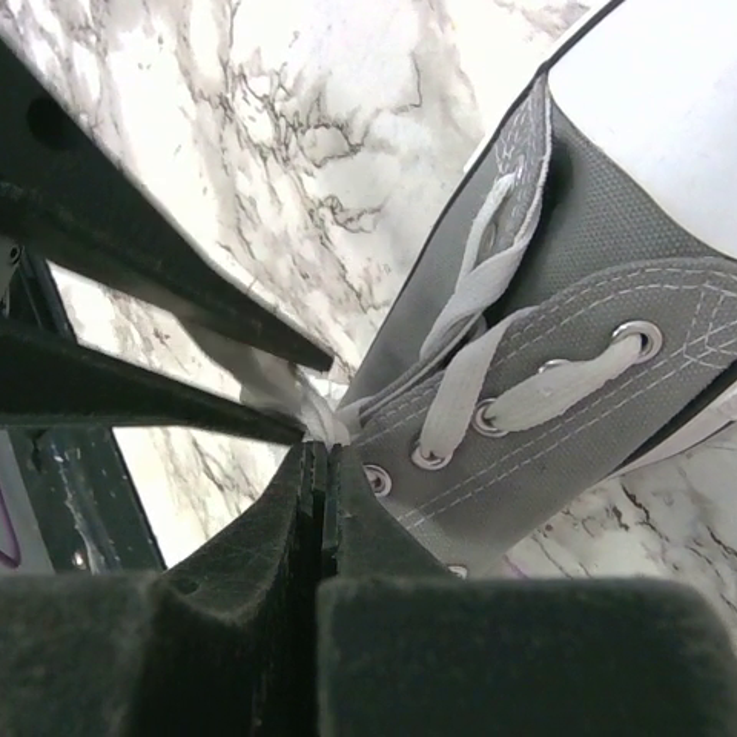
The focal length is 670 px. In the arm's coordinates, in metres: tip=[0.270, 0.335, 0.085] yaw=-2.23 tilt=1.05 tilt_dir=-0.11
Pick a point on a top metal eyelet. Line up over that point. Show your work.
Top metal eyelet: at (641, 329)
Going straight down, the gripper lands at: (496, 426)
Offset right in the image ≈ 0.059 m
Offset up in the image ≈ 0.027 m
Image right, in the arm's axes = (cos(yaw), sin(yaw)) = (cos(-2.23), sin(-2.23)) = (-0.612, -0.790)
Image up, in the arm's axes = (-sin(yaw), cos(yaw)) = (0.790, -0.612)
Move = offset right × image right + offset up × image up = 0.059 × (-0.612, -0.790) + 0.027 × (0.790, -0.612) = (-0.015, -0.063) m
Goal = tip + move = (0.270, 0.335) + (-0.015, -0.063) = (0.255, 0.272) m
Distance to move = √((-0.015)² + (-0.063)²) = 0.065 m
Lined up already (within 0.02 m)? 0.065 ≥ 0.02, so no
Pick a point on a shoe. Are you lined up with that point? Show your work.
Shoe: at (691, 215)
Going straight down, the gripper lands at: (496, 426)
Offset right in the image ≈ 0.067 m
Offset up in the image ≈ 0.047 m
Image right, in the arm's axes = (cos(yaw), sin(yaw)) = (cos(-2.23), sin(-2.23)) = (-0.612, -0.790)
Image up, in the arm's axes = (-sin(yaw), cos(yaw)) = (0.790, -0.612)
Move = offset right × image right + offset up × image up = 0.067 × (-0.612, -0.790) + 0.047 × (0.790, -0.612) = (-0.004, -0.082) m
Goal = tip + move = (0.270, 0.335) + (-0.004, -0.082) = (0.266, 0.253) m
Distance to move = √((-0.004)² + (-0.082)²) = 0.082 m
Lined up (within 0.02 m)? 0.082 ≥ 0.02, so no
